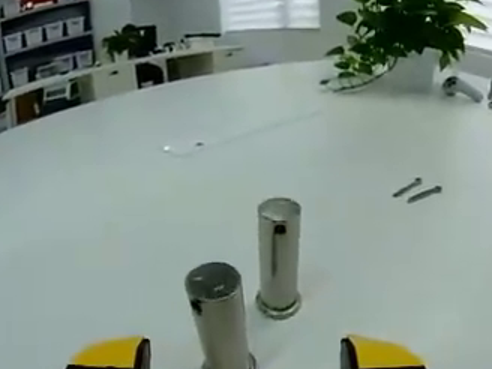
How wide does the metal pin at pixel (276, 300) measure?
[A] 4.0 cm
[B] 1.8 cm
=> [B]
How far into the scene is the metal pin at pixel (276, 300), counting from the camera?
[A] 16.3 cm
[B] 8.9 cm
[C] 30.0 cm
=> [A]
